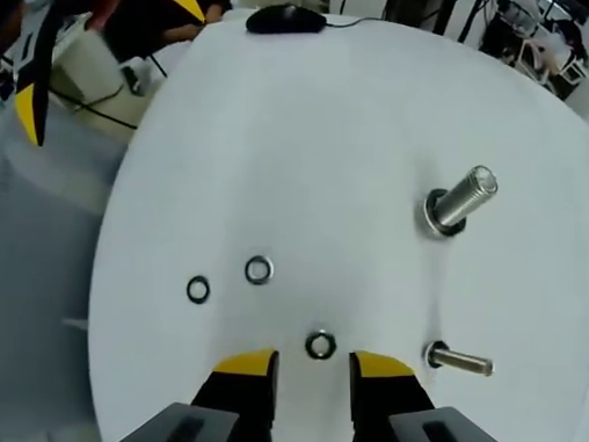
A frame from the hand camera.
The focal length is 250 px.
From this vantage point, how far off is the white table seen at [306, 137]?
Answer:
The camera is 0.19m from the white table seen at [306, 137].
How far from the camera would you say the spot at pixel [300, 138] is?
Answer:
Approximately 0.19m.
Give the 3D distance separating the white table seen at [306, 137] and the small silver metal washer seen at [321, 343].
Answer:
About 0.15m.
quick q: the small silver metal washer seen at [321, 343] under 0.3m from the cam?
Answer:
Yes.
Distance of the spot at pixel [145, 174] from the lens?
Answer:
The depth is 0.19m.
